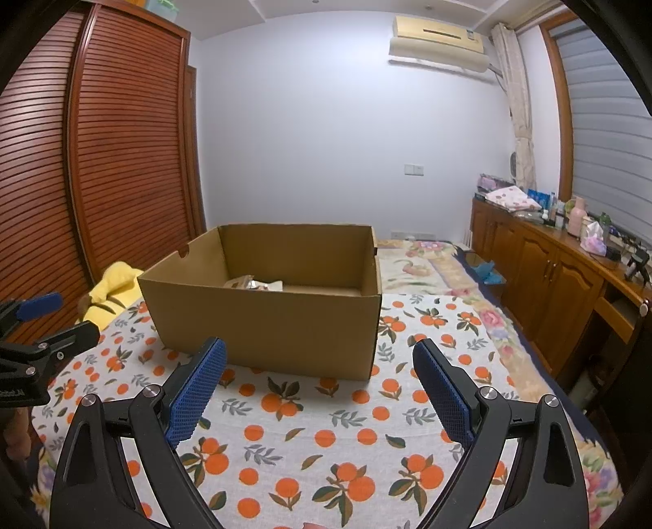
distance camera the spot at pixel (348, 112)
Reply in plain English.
Depth: 172.4 cm.
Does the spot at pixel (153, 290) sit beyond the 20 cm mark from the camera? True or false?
True.
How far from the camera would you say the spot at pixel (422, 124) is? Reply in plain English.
It's about 167.6 cm away.
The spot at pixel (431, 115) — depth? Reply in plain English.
162.8 cm.
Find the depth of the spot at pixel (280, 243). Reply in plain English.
46.0 cm or so.
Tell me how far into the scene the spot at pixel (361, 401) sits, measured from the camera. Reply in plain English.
I'd estimate 24.9 cm.
